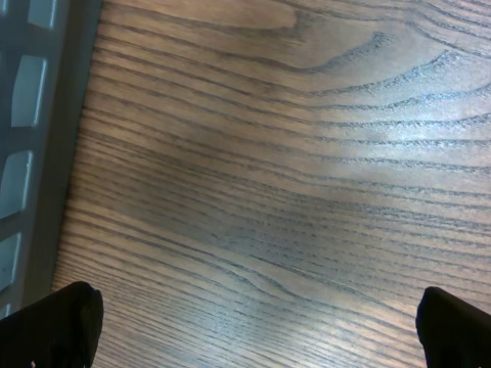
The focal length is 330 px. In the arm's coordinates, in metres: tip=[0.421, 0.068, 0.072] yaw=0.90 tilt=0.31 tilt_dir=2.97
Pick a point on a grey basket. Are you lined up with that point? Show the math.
Grey basket: at (9, 46)
Going straight down, the gripper lands at: (276, 224)
Offset right in the image ≈ -0.080 m
Offset up in the image ≈ 0.074 m
Image right, in the arm's axes = (cos(yaw), sin(yaw)) = (cos(0.90), sin(0.90)) = (0.622, 0.783)
Image up, in the arm's axes = (-sin(yaw), cos(yaw)) = (-0.783, 0.622)
Move = offset right × image right + offset up × image up = -0.080 × (0.622, 0.783) + 0.074 × (-0.783, 0.622) = (-0.108, -0.017) m
Goal = tip + move = (0.421, 0.068) + (-0.108, -0.017) = (0.313, 0.051) m
Distance to move = √((-0.108)² + (-0.017)²) = 0.109 m
Lined up (within 0.02 m)? 0.109 ≥ 0.02, so no
